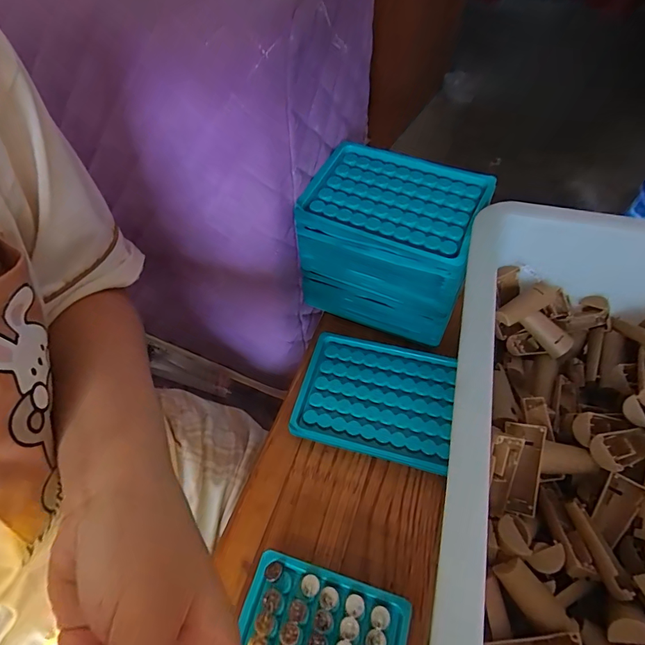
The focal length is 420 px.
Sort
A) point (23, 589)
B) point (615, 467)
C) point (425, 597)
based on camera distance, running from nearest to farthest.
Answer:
point (23, 589) → point (615, 467) → point (425, 597)

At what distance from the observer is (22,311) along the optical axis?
20.7 centimetres

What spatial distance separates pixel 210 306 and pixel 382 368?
0.557 ft

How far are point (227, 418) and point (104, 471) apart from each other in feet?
0.761

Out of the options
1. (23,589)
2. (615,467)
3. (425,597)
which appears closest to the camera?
(23,589)

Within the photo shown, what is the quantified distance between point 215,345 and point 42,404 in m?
0.238

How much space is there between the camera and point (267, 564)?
0.264 m

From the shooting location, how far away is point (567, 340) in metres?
0.302

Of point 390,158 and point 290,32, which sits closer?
point 290,32

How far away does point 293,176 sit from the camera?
1.010 ft

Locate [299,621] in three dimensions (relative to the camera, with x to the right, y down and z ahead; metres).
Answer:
(-0.013, 0.175, 0.245)

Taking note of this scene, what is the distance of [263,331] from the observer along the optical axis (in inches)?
16.05

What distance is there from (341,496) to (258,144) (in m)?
0.252

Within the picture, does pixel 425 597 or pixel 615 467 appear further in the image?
pixel 425 597

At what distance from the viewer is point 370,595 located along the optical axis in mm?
251

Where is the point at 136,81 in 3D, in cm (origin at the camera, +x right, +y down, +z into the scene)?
(-12.3, -15.9, 27.7)

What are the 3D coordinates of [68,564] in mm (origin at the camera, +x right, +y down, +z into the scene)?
(-101, 96, 166)

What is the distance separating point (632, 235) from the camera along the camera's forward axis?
277mm

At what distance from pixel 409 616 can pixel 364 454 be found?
103 mm

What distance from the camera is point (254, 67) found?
24.8 centimetres

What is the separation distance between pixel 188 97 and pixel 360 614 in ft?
1.099

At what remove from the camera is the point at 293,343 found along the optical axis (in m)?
0.432

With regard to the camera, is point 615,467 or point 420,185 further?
point 420,185
